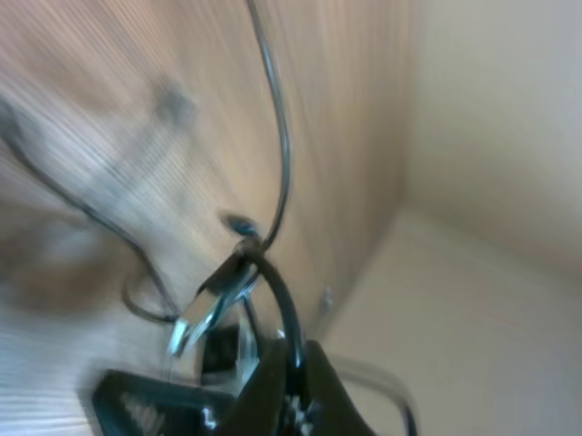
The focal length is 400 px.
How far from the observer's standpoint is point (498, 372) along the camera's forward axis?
2.575 feet

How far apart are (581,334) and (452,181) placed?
419mm

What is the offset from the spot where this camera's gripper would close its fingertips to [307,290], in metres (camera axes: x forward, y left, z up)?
(0.505, -0.024, -0.076)

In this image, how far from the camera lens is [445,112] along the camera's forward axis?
0.59 m

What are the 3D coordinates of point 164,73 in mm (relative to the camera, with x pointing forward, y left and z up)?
(215, 69, 79)

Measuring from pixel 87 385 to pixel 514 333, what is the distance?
816 millimetres

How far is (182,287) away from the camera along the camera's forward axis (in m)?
0.32

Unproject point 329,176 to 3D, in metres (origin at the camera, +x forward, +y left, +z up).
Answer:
(0.473, -0.046, 0.050)

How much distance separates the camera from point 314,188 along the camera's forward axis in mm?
452

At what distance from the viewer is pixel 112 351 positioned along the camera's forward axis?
28.4 centimetres

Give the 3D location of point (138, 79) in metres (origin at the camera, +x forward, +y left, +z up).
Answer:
(0.204, 0.078, 0.072)

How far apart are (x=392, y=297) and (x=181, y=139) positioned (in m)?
0.76

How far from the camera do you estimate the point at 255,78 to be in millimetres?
280

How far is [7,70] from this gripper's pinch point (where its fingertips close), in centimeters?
15.6

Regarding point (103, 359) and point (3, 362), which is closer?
point (3, 362)

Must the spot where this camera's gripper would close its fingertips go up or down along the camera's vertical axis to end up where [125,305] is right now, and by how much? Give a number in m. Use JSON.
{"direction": "down", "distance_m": 0.027}

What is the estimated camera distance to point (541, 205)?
639mm

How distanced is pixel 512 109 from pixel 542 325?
51.6 centimetres

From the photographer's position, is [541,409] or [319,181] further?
[541,409]

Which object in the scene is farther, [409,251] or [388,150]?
[409,251]

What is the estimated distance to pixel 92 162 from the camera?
0.20 m

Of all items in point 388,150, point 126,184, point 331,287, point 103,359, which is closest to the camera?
point 126,184

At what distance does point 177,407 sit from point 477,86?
20.37 inches

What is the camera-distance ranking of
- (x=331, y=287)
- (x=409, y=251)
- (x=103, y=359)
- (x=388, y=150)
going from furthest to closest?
(x=409, y=251) → (x=331, y=287) → (x=388, y=150) → (x=103, y=359)

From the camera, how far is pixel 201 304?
0.16m

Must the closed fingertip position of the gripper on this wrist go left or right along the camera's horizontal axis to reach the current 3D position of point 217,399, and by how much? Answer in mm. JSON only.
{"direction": "left", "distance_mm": 42}

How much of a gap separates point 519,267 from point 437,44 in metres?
0.58
